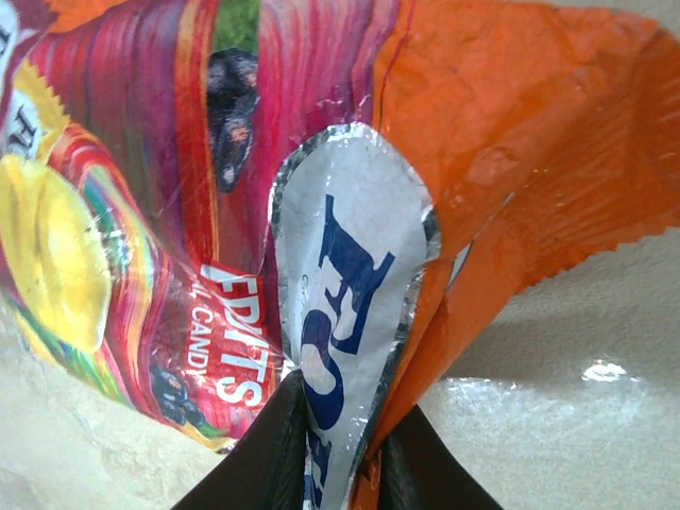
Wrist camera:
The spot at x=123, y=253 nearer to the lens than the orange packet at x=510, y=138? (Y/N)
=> N
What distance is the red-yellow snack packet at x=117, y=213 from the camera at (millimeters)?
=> 82 millimeters
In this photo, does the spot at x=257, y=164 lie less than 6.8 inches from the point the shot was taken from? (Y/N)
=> Y
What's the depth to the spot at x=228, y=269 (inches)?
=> 3.2 inches
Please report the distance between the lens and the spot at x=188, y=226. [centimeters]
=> 7.9 centimeters
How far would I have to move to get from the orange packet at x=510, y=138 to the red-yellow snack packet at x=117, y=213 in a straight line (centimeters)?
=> 7.2 centimeters
